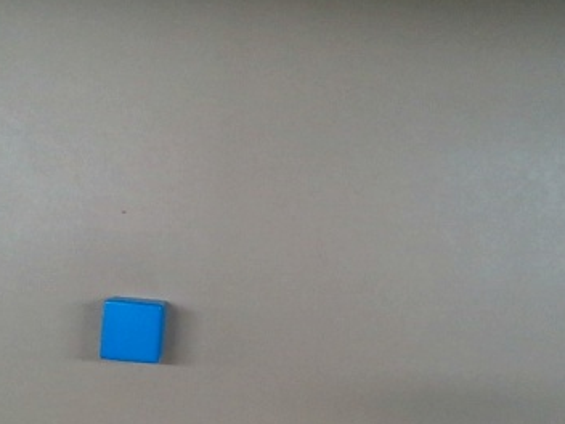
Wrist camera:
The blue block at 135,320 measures 49 mm across.
